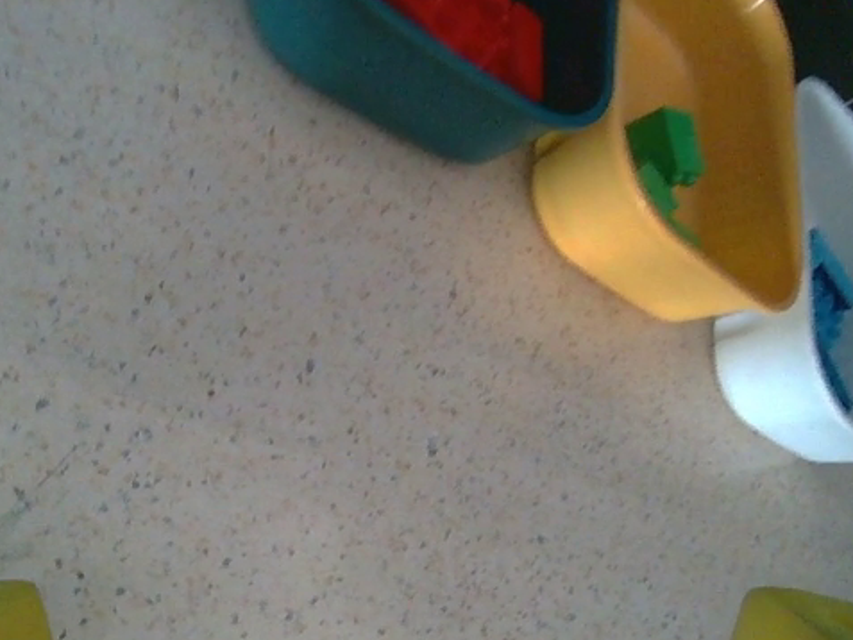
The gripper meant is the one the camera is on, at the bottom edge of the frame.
The gap between the jaw tips and the white container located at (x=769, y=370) is about 37 cm.
